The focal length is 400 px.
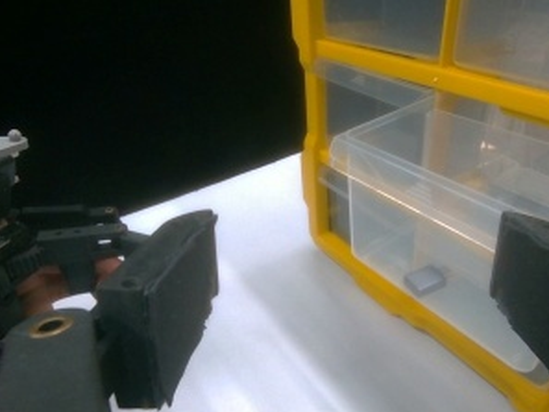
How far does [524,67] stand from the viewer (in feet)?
0.63

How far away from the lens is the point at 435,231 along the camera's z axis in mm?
179

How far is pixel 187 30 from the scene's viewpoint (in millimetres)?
632

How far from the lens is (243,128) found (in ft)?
2.37

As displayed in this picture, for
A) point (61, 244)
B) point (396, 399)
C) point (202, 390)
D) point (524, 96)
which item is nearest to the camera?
point (524, 96)

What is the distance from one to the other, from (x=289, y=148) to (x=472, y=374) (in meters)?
0.54

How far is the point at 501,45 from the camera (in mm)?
199

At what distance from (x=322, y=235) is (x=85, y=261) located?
0.739 feet

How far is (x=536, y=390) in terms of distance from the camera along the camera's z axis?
25.0 cm

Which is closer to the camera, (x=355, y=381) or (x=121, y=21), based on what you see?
(x=355, y=381)

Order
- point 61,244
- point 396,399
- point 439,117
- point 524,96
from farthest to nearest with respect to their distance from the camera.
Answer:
point 396,399
point 61,244
point 439,117
point 524,96

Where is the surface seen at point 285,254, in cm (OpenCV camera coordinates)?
(1.3, 5.2, 43.3)

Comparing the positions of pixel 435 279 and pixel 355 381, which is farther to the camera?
pixel 355 381

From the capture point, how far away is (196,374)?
0.33 meters

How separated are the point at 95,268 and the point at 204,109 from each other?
46.5 centimetres

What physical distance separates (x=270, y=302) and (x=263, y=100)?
430 mm

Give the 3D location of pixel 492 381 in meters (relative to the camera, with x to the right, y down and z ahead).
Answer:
(0.158, 0.128, 0.274)

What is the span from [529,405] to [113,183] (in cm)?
65.3

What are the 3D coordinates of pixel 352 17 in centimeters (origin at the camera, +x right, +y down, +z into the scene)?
(5.7, -13.8, 28.8)

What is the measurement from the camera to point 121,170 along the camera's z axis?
699 millimetres

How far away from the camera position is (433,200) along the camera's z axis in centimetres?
15.4

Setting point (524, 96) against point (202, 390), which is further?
point (202, 390)

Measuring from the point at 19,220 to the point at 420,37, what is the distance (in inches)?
10.49
